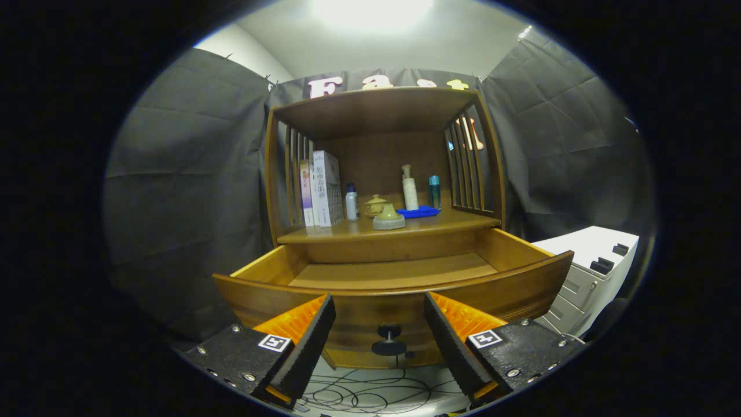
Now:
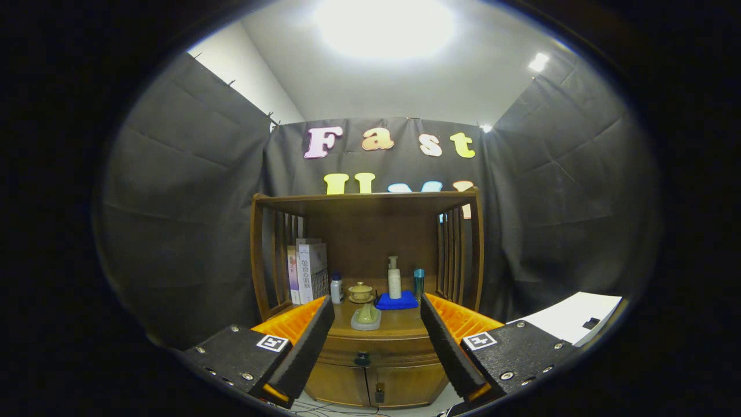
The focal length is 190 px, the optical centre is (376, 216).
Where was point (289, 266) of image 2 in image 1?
[302, 182]
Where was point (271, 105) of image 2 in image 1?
[267, 71]
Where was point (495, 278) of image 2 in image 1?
[505, 213]
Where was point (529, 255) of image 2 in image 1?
[536, 186]
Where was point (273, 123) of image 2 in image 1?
[271, 83]
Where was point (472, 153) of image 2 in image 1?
hidden
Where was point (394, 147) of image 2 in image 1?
[393, 90]
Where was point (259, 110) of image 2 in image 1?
[257, 74]
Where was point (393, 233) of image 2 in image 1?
[403, 149]
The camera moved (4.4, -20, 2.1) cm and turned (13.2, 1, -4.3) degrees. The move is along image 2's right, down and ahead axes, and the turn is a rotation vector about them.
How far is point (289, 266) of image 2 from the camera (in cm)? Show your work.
Match in image 1: (302, 182)
Lens distortion: too large to triangulate
Estimated depth ≈ 55.7 cm
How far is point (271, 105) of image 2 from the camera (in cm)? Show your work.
Match in image 1: (267, 71)
Lens distortion: too large to triangulate
Estimated depth ≈ 162.0 cm
